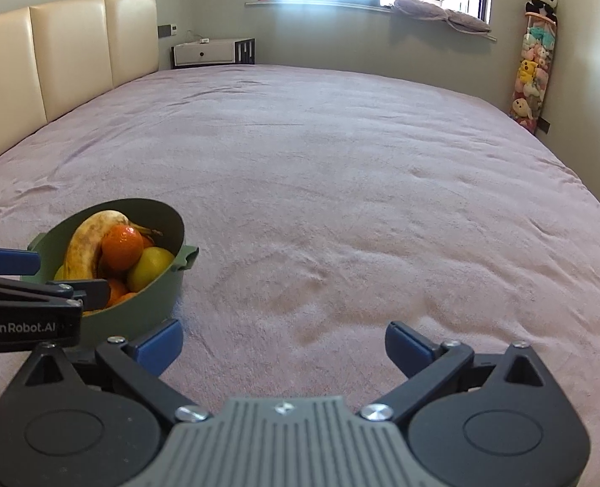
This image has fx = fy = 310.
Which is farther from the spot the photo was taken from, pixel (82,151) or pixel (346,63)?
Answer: pixel (346,63)
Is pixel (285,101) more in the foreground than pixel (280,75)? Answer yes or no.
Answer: Yes.
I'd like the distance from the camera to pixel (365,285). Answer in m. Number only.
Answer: 0.352
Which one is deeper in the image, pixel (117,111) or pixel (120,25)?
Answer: pixel (120,25)
